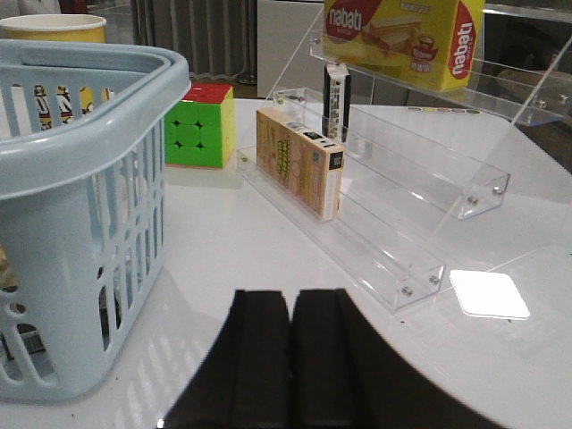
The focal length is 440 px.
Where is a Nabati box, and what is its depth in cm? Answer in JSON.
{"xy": [402, 37], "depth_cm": 43.8}
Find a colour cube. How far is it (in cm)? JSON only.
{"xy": [201, 125], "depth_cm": 56.8}
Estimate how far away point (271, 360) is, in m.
0.08
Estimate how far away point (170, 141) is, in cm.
58.2
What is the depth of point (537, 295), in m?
0.39
